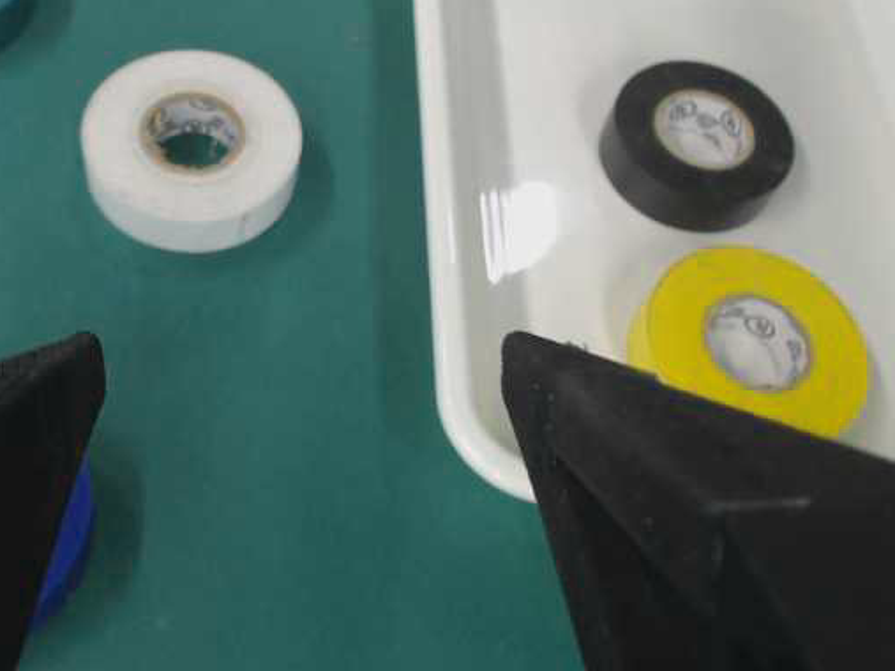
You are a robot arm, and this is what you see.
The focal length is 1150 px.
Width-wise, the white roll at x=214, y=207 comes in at 7.4 cm.
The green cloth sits 34.1 cm from the camera.
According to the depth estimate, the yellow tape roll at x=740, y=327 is 38.2 cm from the camera.
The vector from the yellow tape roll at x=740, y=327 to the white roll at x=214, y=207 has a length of 18.0 cm.
